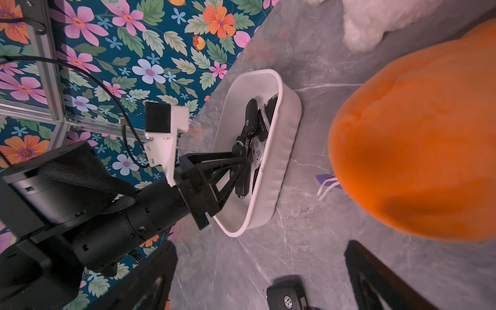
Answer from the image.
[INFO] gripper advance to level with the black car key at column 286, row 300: 58 millimetres
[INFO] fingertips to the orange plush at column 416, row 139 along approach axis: 25 millimetres
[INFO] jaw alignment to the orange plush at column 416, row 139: 86 millimetres right, 51 millimetres up
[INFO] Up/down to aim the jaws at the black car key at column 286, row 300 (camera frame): down
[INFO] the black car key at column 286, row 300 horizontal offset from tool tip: 40 millimetres right
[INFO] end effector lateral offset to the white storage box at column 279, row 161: 35 millimetres right
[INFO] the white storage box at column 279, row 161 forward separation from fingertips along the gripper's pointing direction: 163 millimetres
